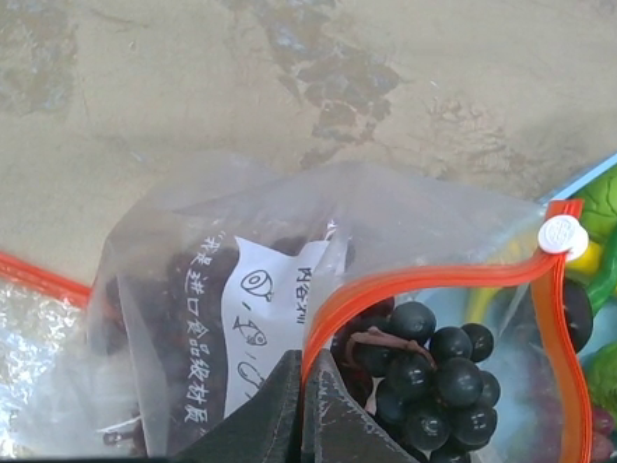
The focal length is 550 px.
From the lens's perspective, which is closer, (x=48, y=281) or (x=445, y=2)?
(x=48, y=281)

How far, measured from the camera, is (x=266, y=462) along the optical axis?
7.2 centimetres

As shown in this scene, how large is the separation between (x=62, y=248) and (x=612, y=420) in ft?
1.260

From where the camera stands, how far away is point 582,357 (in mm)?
415

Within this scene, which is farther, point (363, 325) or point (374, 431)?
point (363, 325)

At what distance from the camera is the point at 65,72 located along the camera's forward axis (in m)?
0.340

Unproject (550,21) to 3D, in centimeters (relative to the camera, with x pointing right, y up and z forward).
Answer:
(22.1, 19.1, 49.5)

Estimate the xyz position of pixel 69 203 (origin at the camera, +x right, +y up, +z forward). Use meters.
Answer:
(-0.138, 0.016, 0.323)

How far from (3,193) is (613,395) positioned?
41.3 centimetres

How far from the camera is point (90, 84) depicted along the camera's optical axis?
0.343 metres

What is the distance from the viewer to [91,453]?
0.293 meters

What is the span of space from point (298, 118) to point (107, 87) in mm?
124

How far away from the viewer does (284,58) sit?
1.288ft

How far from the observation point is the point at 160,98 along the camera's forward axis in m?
0.356

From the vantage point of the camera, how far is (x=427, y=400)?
0.200m

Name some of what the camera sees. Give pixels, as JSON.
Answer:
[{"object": "orange-red zipper", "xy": [568, 350]}, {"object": "yellow banana", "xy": [588, 258]}]

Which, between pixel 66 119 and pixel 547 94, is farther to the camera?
pixel 547 94

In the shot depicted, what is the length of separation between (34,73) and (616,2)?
0.524m
